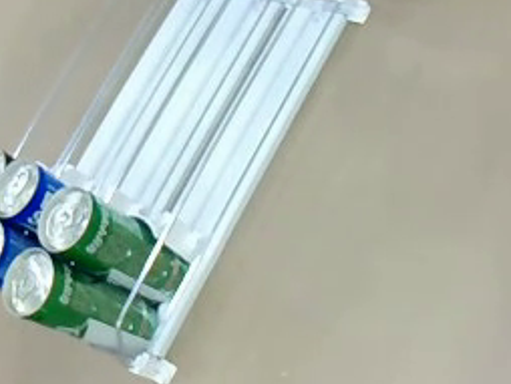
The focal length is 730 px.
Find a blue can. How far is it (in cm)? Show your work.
Pixel: (19, 196)
Opposite edges: (6, 222), (41, 166)
Size in pixels = √((41 - 6)² + (222 - 166)²) = 66 px
True size ≈ 5.2 cm
Depth = focal length · true size / size in pixels = 730 · 5.2 / 66 = 57.5 cm
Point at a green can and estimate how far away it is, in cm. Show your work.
Pixel: (85, 234)
Opposite edges: (97, 275), (126, 215)
Size in pixels = √((126 - 97)² + (275 - 215)²) = 67 px
True size ≈ 5.0 cm
Depth = focal length · true size / size in pixels = 730 · 5.0 / 67 = 54.5 cm
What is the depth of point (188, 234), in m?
0.629
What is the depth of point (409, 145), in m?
0.579
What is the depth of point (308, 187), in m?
0.604
